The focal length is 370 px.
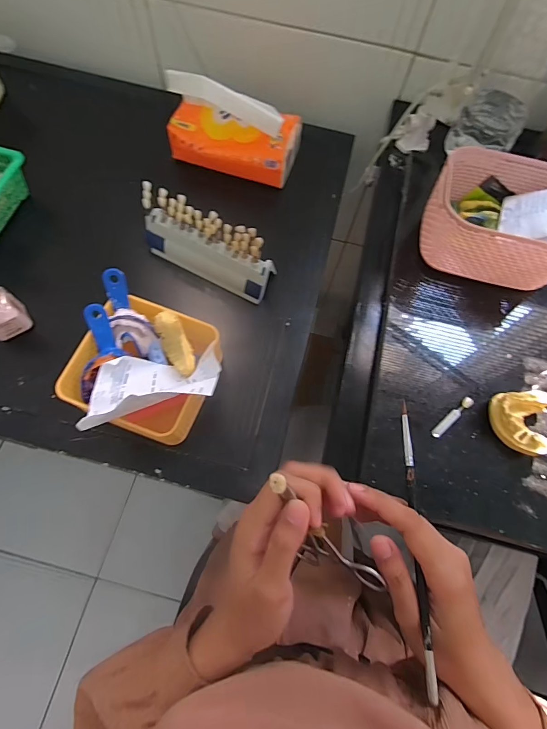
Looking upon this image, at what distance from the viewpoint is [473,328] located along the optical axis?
0.437 m

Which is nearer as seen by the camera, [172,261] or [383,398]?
[383,398]

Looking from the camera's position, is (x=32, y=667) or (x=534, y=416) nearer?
(x=534, y=416)

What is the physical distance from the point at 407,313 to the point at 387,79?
0.452 metres

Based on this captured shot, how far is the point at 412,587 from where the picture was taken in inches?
9.70

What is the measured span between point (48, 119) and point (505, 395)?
858 millimetres

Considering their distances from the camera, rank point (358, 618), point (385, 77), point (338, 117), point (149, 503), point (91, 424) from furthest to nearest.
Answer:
point (149, 503) → point (338, 117) → point (385, 77) → point (358, 618) → point (91, 424)

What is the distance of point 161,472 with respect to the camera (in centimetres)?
40.5

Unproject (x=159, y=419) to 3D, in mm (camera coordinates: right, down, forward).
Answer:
(-124, 60, 399)

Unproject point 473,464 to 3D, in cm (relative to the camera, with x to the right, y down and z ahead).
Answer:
(19.6, 9.8, 35.9)

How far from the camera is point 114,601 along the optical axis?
1.019m

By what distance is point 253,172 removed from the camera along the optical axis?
21.17 inches

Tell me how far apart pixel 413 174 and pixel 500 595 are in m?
0.593

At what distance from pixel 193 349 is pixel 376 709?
0.339 m

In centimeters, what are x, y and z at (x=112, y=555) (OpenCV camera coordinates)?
(-46.4, 55.1, 105.5)

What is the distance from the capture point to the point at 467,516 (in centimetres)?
34.3

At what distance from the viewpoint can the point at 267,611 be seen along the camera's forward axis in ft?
0.744

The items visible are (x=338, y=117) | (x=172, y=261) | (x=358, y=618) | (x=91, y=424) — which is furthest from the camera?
(x=338, y=117)

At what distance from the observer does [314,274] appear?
51.3cm

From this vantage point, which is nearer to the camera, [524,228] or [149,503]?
[524,228]

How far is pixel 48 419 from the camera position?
1.403 feet

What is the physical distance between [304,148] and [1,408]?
0.565m

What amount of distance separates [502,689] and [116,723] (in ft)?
0.890
